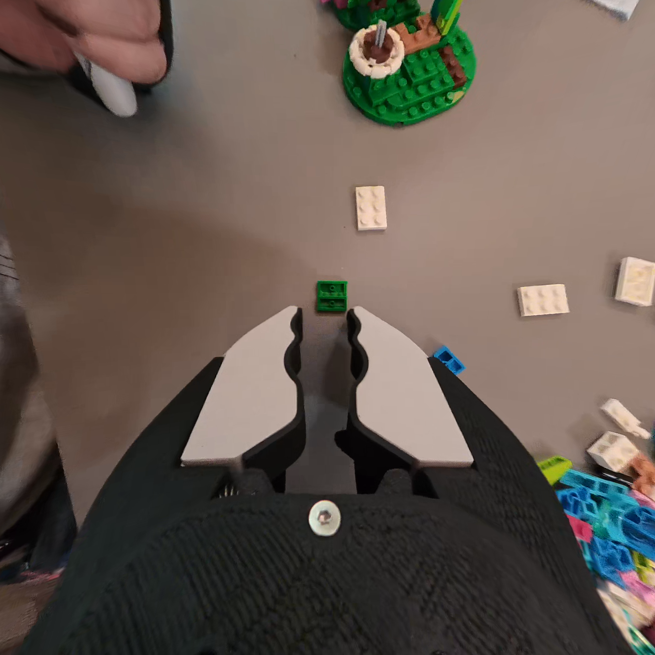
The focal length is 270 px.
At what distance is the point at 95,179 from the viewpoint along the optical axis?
0.16 metres

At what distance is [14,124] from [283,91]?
15.6 centimetres

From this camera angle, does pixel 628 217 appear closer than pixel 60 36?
No

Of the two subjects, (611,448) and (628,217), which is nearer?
(611,448)

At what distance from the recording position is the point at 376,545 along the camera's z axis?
4.6 cm

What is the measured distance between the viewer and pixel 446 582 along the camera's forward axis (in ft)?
0.14

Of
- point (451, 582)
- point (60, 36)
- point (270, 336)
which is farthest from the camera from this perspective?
point (60, 36)

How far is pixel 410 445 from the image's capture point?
6.6cm

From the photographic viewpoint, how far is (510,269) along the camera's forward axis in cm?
15.5

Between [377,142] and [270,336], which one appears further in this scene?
[377,142]

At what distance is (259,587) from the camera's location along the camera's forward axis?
0.137ft

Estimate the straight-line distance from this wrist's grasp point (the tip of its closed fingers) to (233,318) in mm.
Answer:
52

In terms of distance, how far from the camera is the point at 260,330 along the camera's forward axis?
108mm

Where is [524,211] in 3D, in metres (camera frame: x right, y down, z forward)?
(0.113, -0.067, 0.158)

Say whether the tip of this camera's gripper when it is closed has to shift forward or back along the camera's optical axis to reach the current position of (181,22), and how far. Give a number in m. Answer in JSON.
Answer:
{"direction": "forward", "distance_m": 0.021}

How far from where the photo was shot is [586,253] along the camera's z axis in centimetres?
15.6

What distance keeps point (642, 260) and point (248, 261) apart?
21.6cm

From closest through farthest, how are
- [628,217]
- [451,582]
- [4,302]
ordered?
[451,582] → [628,217] → [4,302]

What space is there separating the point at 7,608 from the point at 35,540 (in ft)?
3.41

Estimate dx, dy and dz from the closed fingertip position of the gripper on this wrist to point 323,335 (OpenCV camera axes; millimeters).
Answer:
(-2, 12, 6)

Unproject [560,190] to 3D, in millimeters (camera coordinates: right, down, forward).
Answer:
(135, -80, 159)

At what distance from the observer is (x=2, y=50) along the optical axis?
132mm

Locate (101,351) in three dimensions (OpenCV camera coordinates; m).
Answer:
(-0.122, 0.013, 0.148)

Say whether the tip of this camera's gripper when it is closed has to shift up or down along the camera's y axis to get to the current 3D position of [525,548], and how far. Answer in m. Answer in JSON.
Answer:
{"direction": "down", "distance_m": 0.048}

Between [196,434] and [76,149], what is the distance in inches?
7.56

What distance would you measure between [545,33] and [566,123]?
6.0 cm

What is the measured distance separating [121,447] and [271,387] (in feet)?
0.39
